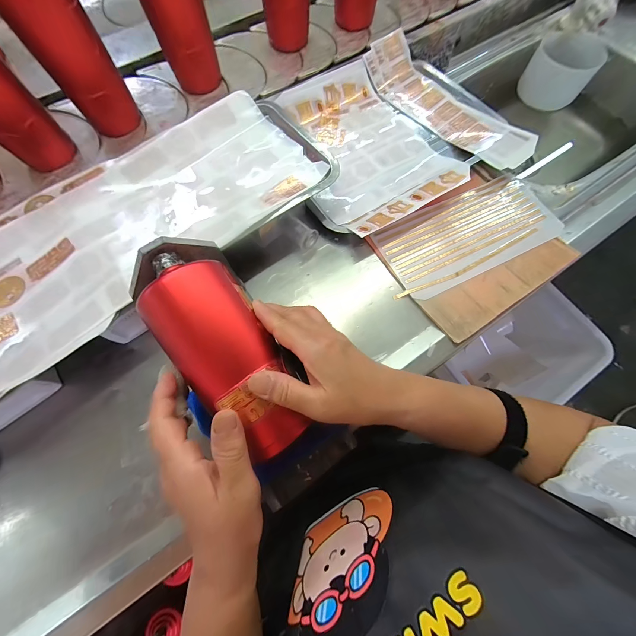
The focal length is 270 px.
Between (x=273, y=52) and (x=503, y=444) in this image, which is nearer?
(x=503, y=444)

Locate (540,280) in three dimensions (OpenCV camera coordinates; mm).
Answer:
(291, -49, 351)

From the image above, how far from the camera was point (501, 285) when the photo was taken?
1.152ft

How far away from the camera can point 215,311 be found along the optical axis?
0.219 meters

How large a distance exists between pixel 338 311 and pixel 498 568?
0.859 feet

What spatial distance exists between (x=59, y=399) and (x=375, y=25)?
79.5 cm

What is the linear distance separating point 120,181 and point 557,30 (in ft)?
2.832

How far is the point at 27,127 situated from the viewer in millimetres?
357

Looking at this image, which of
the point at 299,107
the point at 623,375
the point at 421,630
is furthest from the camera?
the point at 623,375

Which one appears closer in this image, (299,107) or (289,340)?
(289,340)

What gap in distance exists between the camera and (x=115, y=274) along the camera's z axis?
1.003 feet

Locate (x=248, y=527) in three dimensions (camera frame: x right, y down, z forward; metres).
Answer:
(-0.049, 0.147, 0.189)

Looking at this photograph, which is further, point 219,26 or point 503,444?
point 219,26

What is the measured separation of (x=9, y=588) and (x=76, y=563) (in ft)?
0.189

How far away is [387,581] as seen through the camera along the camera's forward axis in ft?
0.597

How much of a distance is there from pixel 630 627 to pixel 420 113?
60.9 cm

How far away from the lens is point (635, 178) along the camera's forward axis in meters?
0.415

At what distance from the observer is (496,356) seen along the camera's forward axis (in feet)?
3.049

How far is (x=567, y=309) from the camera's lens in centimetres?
79.4

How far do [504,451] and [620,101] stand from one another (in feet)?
2.443

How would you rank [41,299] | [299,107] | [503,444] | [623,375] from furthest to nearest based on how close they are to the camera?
1. [623,375]
2. [299,107]
3. [41,299]
4. [503,444]

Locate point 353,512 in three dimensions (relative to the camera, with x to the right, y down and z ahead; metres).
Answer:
(0.033, 0.181, 0.249)

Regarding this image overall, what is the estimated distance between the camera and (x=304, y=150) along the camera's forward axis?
14.54 inches
